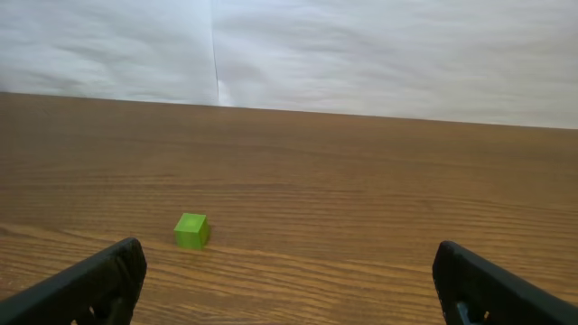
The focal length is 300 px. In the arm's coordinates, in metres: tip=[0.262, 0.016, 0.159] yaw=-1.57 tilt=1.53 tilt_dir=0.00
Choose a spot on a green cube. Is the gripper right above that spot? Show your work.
Green cube: pixel (191, 229)
Going straight down, the gripper lands: below the picture
Error right in the picture ≈ -0.102 m
Error up in the picture ≈ 0.159 m
Picture right, in the arm's axes = (cos(yaw), sin(yaw)) = (cos(-1.57), sin(-1.57)) = (0.001, -1.000)
Picture up, in the arm's axes = (-sin(yaw), cos(yaw)) = (1.000, 0.001)
Move = error right × picture right + error up × picture up = -0.102 × (0.001, -1.000) + 0.159 × (1.000, 0.001) = (0.159, 0.102) m
Target = tip + move = (0.262, 0.016) + (0.159, 0.102) = (0.421, 0.118) m
Distance to move = √(0.159² + 0.102²) = 0.189 m
Lined up (within 0.02 m)? 0.189 ≥ 0.02, so no
